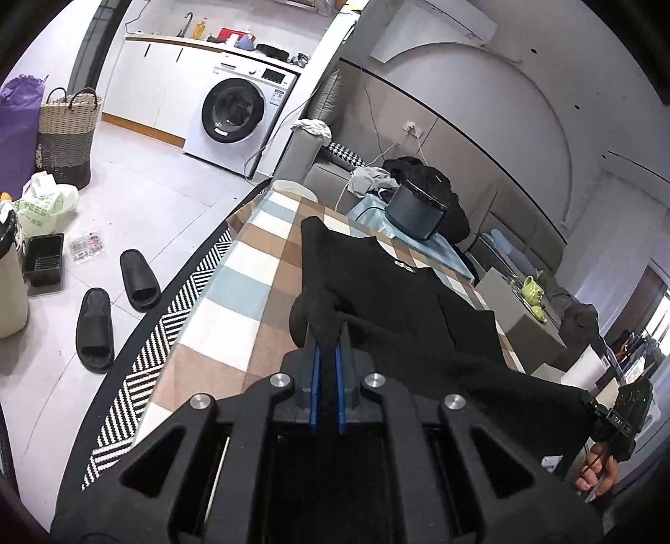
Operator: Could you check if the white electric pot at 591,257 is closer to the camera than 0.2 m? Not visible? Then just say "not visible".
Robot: not visible
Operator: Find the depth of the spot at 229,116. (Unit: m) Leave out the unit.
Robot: 1.92
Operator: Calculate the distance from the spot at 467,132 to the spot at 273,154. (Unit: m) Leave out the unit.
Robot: 2.12
